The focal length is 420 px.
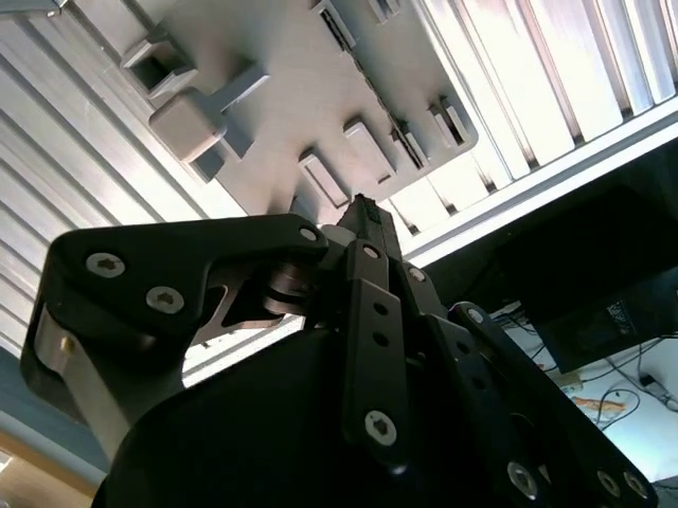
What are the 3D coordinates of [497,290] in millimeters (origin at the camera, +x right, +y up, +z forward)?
(512, -128, 1342)

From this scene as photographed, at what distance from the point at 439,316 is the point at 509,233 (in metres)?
1.302

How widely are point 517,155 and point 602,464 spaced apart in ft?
1.054

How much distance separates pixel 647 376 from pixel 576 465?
1813mm

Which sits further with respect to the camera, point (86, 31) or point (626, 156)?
point (626, 156)

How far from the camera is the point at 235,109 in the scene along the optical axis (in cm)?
34.1

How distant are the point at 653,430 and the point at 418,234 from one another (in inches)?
71.96

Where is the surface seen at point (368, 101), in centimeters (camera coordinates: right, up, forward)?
(2.4, 11.9, 33.4)

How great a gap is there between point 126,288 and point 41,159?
15.28 inches

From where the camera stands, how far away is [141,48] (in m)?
0.285

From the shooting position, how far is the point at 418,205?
15.33 inches

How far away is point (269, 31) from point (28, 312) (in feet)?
1.384

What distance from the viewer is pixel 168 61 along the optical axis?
1.034 feet

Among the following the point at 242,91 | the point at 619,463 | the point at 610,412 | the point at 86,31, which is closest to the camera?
the point at 619,463

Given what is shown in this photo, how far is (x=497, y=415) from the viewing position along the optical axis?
0.079 m

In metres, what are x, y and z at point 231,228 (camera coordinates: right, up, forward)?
(-0.026, 0.006, 0.104)

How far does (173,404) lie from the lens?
63mm

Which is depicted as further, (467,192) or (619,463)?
(467,192)

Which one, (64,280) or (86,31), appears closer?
(64,280)

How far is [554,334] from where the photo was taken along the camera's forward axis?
3.459ft

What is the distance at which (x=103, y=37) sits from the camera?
0.323 metres

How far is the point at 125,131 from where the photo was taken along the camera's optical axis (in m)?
0.361

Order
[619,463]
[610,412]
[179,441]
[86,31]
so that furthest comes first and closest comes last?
[610,412] > [86,31] > [619,463] > [179,441]
